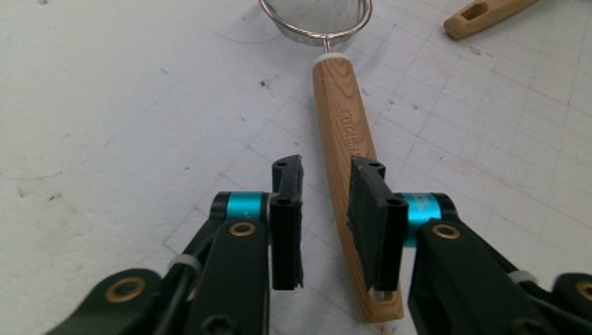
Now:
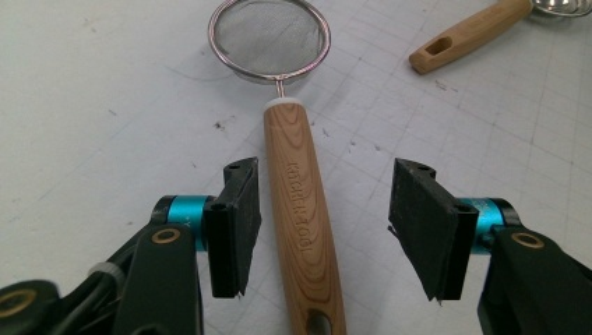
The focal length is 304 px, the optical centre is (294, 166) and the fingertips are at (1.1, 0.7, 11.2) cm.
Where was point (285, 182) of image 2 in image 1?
[339, 127]
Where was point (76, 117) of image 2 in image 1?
[131, 75]
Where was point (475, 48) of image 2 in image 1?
[509, 15]
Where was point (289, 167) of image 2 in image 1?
[342, 114]
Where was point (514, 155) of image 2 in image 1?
[550, 116]
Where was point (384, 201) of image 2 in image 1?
[423, 155]
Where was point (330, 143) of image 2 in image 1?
[369, 101]
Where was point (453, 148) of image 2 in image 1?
[488, 108]
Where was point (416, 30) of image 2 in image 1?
out of view
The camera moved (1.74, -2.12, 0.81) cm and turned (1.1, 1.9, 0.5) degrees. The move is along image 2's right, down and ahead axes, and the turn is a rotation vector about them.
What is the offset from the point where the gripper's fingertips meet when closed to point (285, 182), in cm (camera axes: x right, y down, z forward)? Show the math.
Match in image 1: (339, 127)
Lens distortion: small
With the camera's turn undone = (339, 127) rotated by (-1.1, -1.9, -0.5) degrees = (328, 133)
Shift in y = 133 − 182 = -49 px
Pixels from centre = 133 − 166 = -33 px
Depth = (focal length × move down − pixels from centre × move ahead) ÷ shift = (304 × (-2.12) − (-33) × 0.81) ÷ (-49) = (-644.48 − (-26.73)) ÷ (-49) = -617.75 ÷ (-49) = 12.6 cm
Right of the camera = (x − centre x) × depth ÷ focal length = (285 − 294) × 12.6 ÷ 304 = -0.4 cm
Down from the camera = (y − centre y) × depth ÷ focal length = (182 − 166) × 12.6 ÷ 304 = 0.7 cm
From the fingertips = (right, down, depth) − fingertips = (-0.4, 0.7, 12.6) − (1.1, 0.7, 11.2) = (-1.5, 0.0, 1.4) cm
Is that point where the fingertips would close? maybe
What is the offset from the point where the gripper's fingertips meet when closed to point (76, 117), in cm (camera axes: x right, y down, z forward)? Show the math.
Match in image 1: (131, 75)
Lens distortion: small
With the camera's turn undone = (131, 75) rotated by (-1.1, -1.9, -0.5) degrees = (118, 81)
Shift in x = 118 − 76 = 42 px
Pixels from centre = 118 − 294 = -176 px
Depth = (focal length × move right − pixels from centre × move ahead) ÷ shift = (304 × 1.74 − (-176) × 0.81) ÷ 42 = (528.96 − (-142.56)) ÷ 42 = 671.52 ÷ 42 = 16.0 cm
Right of the camera ≈ -11.7 cm
Down from the camera ≈ -2.6 cm
From the fingertips = (right, down, depth) − fingertips = (-11.7, -2.6, 16.0) − (1.1, 0.7, 11.2) = (-12.8, -3.3, 4.8) cm
Is that point where the fingertips would close? no
